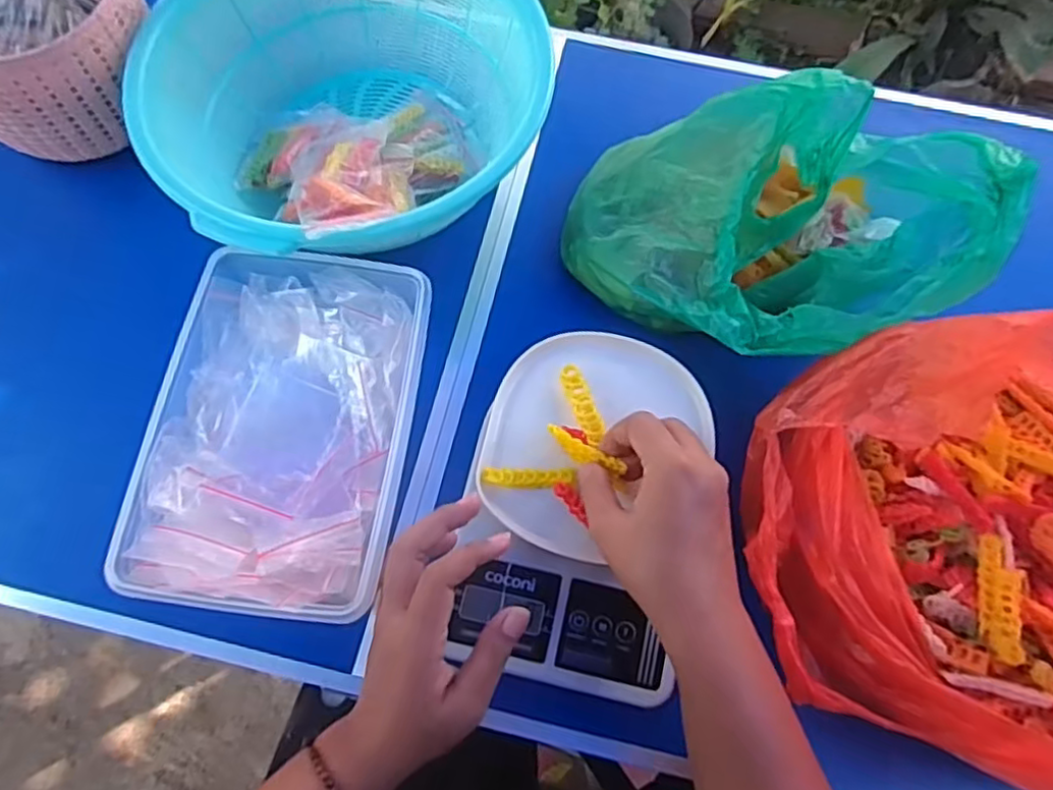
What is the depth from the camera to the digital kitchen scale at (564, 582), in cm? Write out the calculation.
Edges: (613, 334), (551, 685)
Physical size across the line of sight ~ 23.7 cm
Apparent size = sqrt((613 - 551)**2 + (685 - 334)**2) = 356 px
Focal length ~ 670 px
Distance = focal length * physical size / apparent size = 670 * 23.7 / 356 = 44.6 cm
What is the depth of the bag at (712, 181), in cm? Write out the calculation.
Edges: (566, 213), (1029, 213)
Physical size across the line of sight ~ 32.3 cm
Apparent size = 1029 - 566 = 463 px
Distance = focal length * physical size / apparent size = 670 * 32.3 / 463 = 46.7 cm
